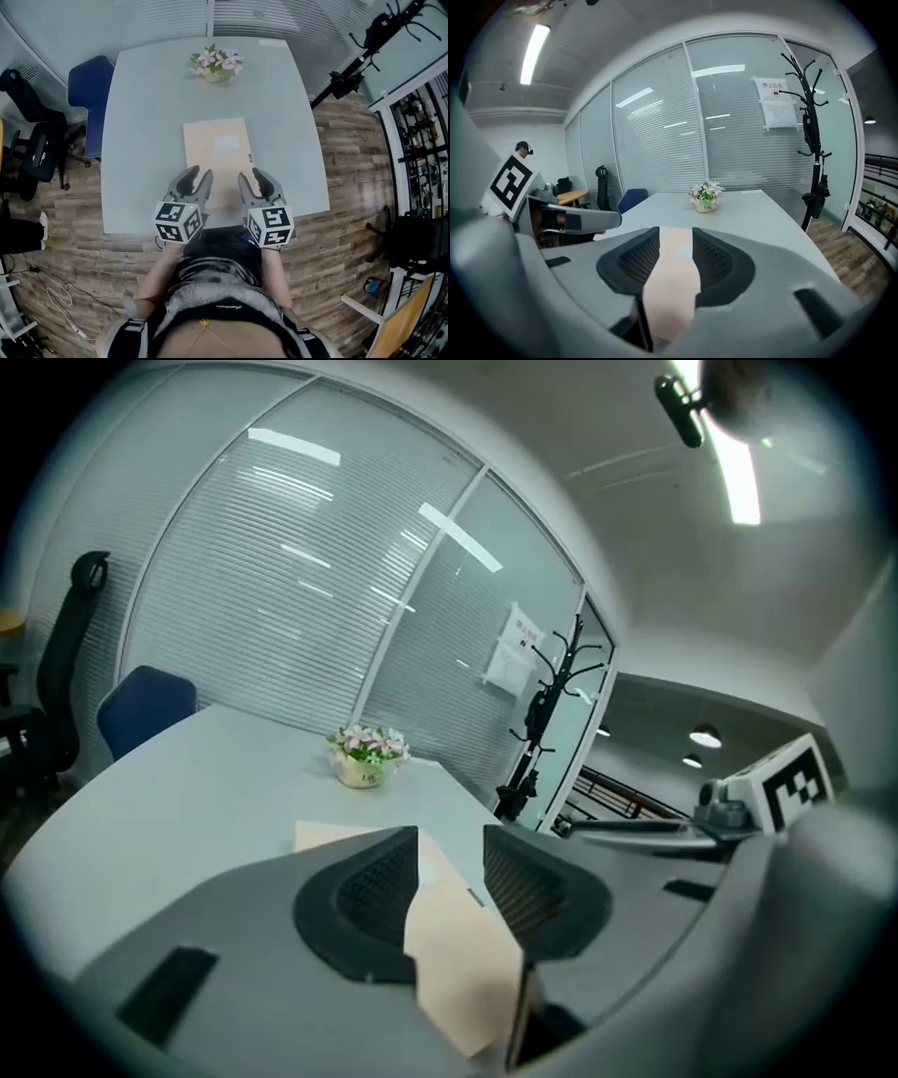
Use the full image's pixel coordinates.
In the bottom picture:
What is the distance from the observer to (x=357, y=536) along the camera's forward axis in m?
0.626

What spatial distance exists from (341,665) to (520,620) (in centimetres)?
95.7

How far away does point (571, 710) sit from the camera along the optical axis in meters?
1.685

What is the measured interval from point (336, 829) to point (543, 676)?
4.485 feet

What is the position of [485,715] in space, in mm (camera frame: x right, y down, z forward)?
(189, -19, 1165)

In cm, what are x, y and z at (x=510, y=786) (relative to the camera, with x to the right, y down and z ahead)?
(29.7, 34.2, 101.0)

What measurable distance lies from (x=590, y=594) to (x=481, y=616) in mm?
1149

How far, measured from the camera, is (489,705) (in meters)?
1.159

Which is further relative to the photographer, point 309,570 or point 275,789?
point 309,570

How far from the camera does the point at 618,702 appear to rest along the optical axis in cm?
467.5

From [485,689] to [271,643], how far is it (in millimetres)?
979

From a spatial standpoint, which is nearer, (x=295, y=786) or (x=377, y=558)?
(x=295, y=786)

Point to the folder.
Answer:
[464,967]

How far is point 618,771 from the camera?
4.714m

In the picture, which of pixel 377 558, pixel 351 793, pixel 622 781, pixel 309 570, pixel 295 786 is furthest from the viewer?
pixel 622 781

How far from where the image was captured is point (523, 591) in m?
1.071

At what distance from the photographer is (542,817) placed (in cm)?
189.4

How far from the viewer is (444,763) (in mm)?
1121
